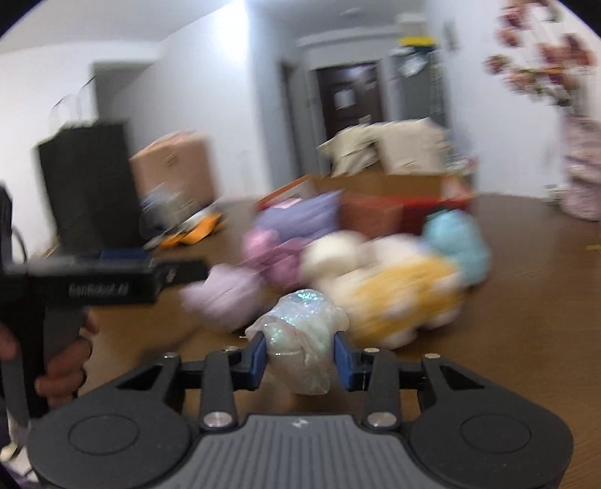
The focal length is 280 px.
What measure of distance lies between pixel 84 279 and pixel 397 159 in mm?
1205

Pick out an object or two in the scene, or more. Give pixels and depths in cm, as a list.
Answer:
- black paper bag (90, 188): 41.2 cm

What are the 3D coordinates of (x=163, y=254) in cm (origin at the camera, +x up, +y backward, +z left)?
(3.4, -50.3, 27.3)

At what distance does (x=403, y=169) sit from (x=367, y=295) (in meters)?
1.054

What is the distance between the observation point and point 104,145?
45.2cm

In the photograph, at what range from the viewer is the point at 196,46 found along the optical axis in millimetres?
2266

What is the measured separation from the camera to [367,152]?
3.715 feet

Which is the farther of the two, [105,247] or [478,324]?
[105,247]

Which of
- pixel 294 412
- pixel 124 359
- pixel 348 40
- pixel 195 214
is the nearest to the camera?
pixel 294 412

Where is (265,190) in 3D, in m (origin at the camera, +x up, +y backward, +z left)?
(0.893, -2.972, 0.410)

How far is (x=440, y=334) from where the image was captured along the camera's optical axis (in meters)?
0.216

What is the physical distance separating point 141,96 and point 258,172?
214.2 cm

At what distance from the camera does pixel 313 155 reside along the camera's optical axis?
14.201ft

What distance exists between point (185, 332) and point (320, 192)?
1.455 ft

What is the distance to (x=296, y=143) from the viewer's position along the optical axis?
143.61 inches

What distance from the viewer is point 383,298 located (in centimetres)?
20.0

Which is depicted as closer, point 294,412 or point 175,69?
point 294,412

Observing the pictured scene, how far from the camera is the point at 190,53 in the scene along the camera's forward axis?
2.335 meters
